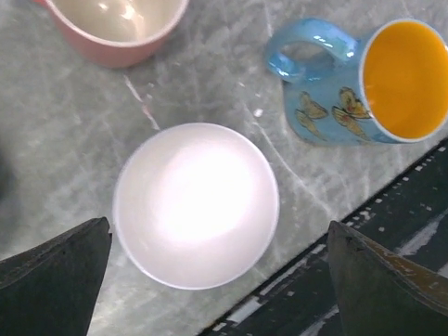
which way do i move the gripper sideways to line up with the white bowl at pixel 197,204? left
Would 0.2 m of travel straight ahead put the fingertips further forward than the white bowl at pixel 197,204? Write 1 for yes and 0 for no. 1
